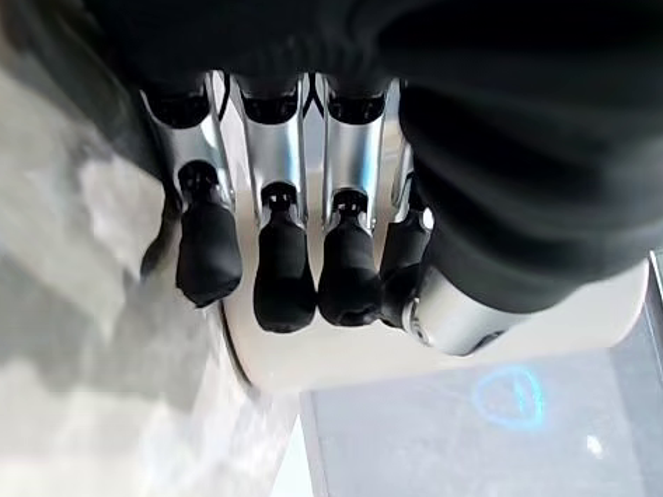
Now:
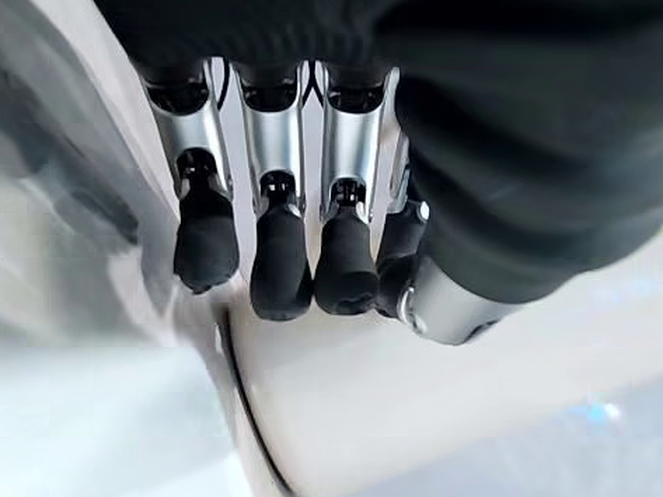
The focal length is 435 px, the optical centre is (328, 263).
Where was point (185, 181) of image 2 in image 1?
moved
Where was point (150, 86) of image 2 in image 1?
on the gripper
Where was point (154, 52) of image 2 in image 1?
on the gripper
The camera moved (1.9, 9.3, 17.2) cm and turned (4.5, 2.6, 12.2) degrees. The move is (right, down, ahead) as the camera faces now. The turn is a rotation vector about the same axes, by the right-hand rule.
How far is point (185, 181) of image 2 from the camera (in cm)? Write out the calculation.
In image 1: it moved, so can't triangulate
Depth ≈ 12.9 cm
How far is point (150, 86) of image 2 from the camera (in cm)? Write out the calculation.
In image 1: it moves with the camera, so can't triangulate
Depth ≈ 11.1 cm
